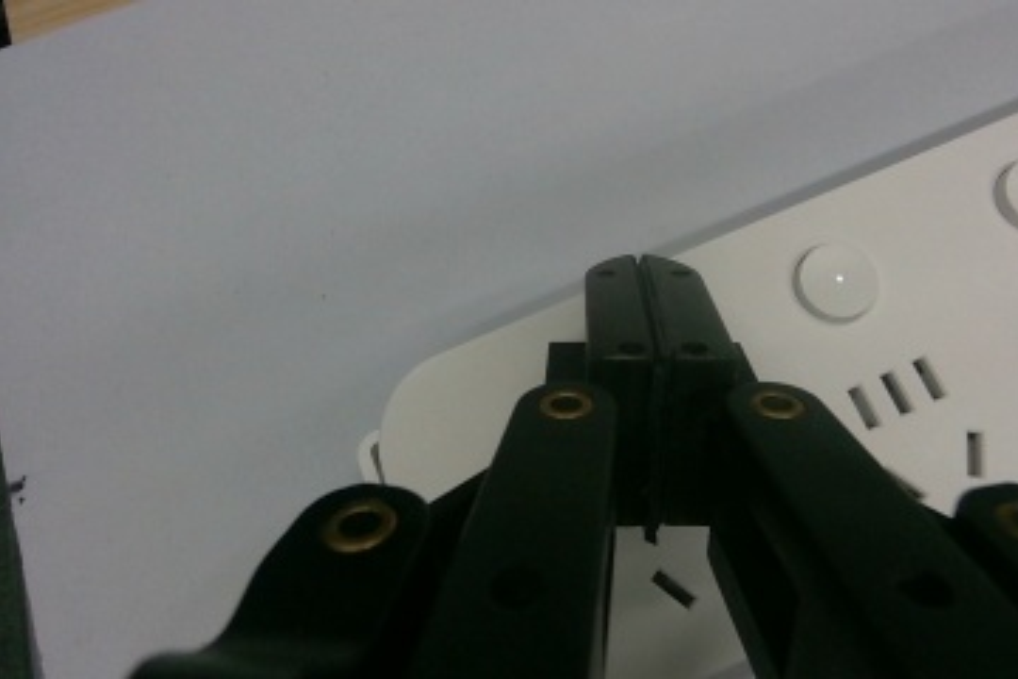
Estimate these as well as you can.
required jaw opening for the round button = 1.5 centimeters.
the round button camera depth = 11.1 centimeters.
